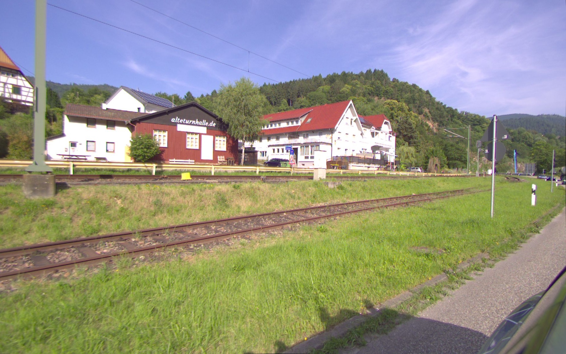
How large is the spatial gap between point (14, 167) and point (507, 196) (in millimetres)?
29948

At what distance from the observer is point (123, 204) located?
26.6 feet

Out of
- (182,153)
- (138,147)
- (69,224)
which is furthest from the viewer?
(182,153)

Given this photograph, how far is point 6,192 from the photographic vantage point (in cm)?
700

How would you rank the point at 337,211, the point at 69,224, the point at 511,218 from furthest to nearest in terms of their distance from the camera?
the point at 337,211
the point at 511,218
the point at 69,224

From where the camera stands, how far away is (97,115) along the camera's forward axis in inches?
1383

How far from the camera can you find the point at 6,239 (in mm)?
5656

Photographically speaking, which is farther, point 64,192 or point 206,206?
point 206,206

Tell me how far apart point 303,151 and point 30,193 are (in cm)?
4245

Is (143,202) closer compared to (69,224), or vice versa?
(69,224)

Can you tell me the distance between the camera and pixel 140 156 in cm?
3177

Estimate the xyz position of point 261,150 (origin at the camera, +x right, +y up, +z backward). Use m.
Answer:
(-3.65, 4.45, -59.76)

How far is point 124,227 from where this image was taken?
7082mm

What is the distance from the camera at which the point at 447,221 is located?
9.04m

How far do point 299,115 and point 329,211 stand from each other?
43.6m

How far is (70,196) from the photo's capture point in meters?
7.70

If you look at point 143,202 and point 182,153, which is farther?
point 182,153

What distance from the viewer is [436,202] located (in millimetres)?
13446

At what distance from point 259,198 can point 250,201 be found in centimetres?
60

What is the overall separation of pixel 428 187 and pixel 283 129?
3369cm

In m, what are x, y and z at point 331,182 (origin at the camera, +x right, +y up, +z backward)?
(2.77, -0.46, -15.51)

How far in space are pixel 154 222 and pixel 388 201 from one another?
11409 millimetres

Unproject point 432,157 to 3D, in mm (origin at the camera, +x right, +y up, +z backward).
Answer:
(37369, 3687, -71633)
